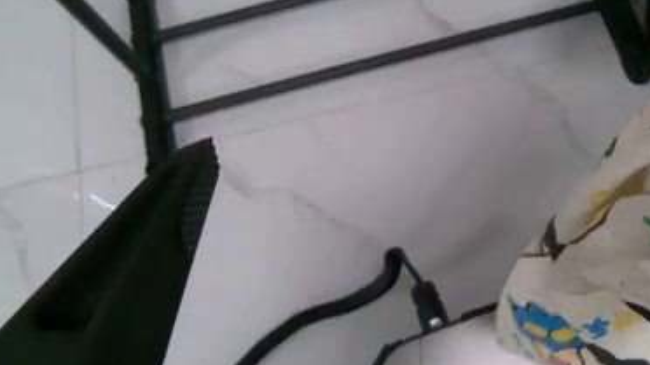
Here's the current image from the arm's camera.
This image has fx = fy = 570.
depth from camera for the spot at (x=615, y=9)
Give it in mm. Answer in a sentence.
The spot at (x=615, y=9) appears at a camera distance of 797 millimetres.
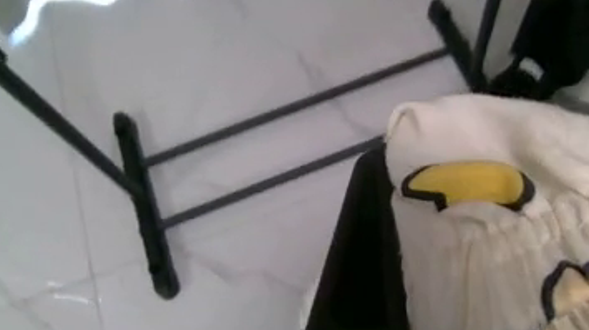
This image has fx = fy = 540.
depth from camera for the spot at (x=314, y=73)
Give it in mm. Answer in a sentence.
The spot at (x=314, y=73) appears at a camera distance of 1166 millimetres.
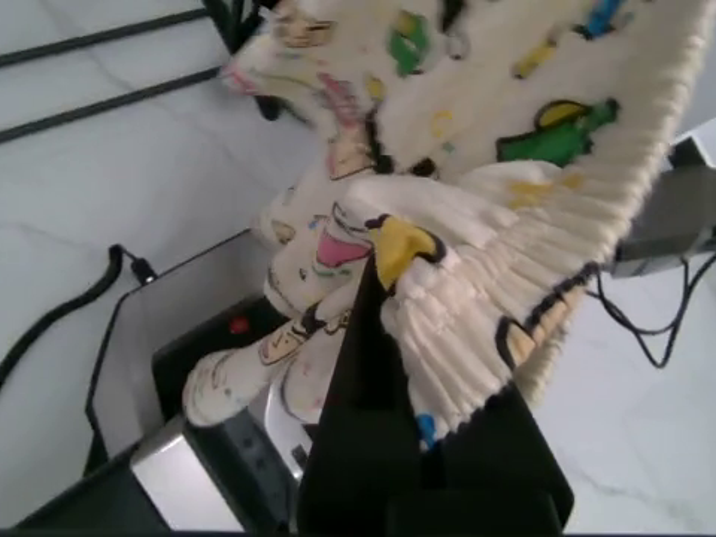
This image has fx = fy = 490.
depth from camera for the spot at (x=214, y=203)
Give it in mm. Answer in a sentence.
The spot at (x=214, y=203) appears at a camera distance of 1004 millimetres.
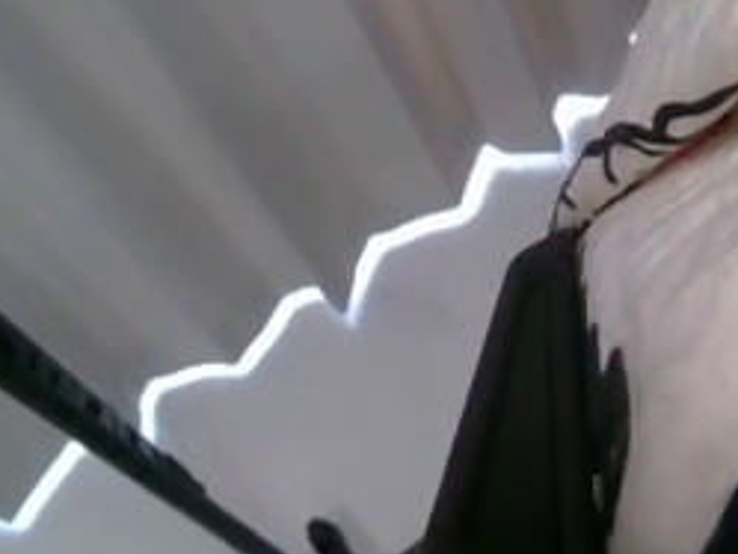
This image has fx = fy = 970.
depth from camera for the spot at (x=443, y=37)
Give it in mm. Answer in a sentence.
The spot at (x=443, y=37) appears at a camera distance of 1426 millimetres.
